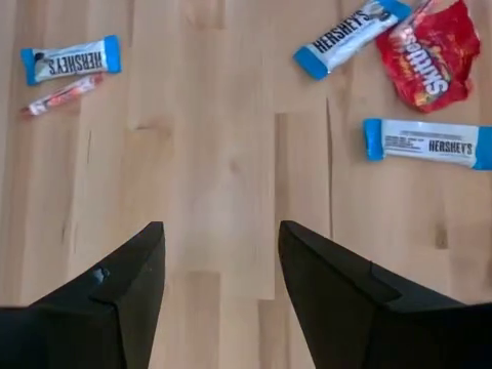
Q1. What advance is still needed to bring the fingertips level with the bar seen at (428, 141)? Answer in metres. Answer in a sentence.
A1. Along where the gripper points, the separation between its tips and the bar seen at (428, 141) is 0.154 m.

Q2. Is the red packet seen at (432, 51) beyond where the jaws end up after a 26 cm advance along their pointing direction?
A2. Nope.

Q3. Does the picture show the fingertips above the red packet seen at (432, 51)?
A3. Nope.

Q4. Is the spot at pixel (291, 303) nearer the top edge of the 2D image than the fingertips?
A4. Nope.

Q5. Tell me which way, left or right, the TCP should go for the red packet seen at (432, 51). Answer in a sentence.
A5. With the gripper as reference, the red packet seen at (432, 51) sits to the right.

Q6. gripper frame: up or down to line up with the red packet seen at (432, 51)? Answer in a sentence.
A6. For pointing at the red packet seen at (432, 51), the required vertical shift in the end effector's frame is up.

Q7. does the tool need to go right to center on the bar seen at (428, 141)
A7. Yep.

